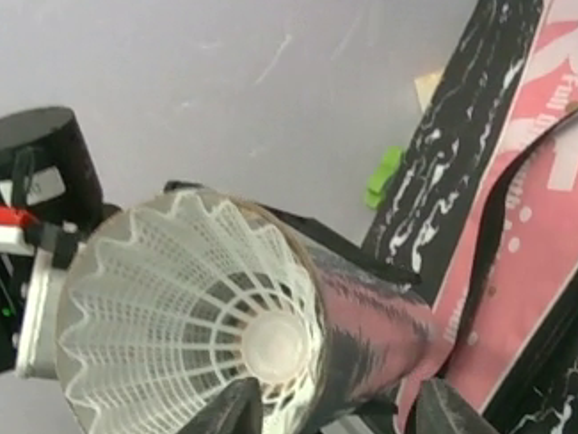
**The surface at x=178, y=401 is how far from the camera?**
~186 mm

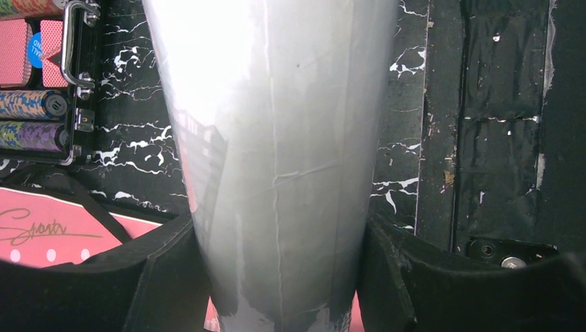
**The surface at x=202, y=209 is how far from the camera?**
~83 mm

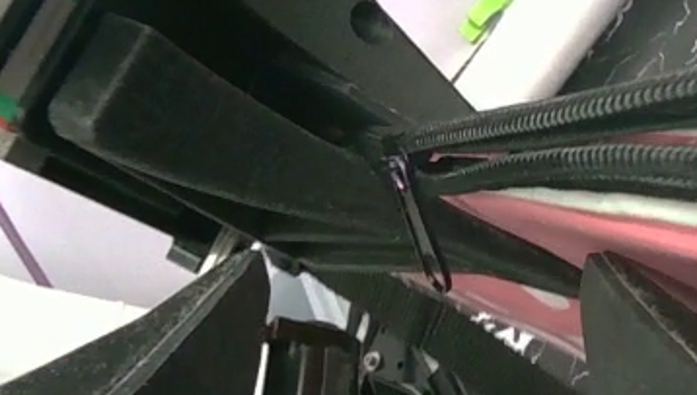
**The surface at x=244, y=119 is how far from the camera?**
~157 mm

